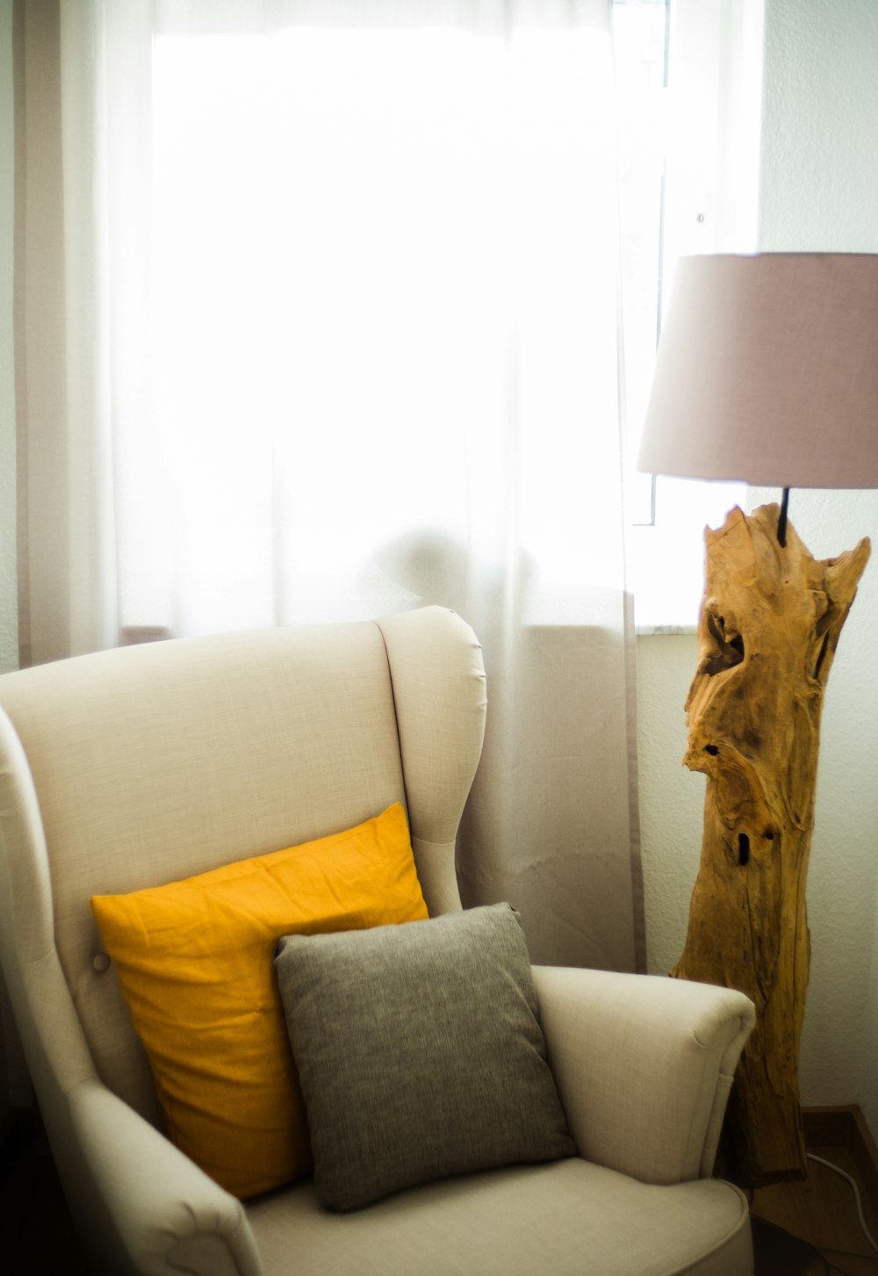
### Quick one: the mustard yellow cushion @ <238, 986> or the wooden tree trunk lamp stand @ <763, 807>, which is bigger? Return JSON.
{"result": "wooden tree trunk lamp stand"}

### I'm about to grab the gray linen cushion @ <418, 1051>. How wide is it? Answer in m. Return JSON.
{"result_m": 0.35}

